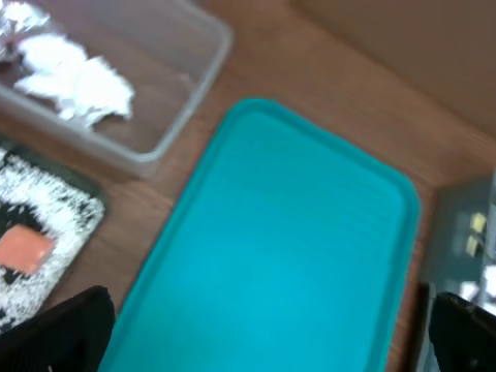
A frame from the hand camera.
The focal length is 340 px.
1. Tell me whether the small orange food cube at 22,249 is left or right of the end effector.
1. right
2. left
2
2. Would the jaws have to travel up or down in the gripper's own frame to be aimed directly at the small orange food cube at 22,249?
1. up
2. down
2
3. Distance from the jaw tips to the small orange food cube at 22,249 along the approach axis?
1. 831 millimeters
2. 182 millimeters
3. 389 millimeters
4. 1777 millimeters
2
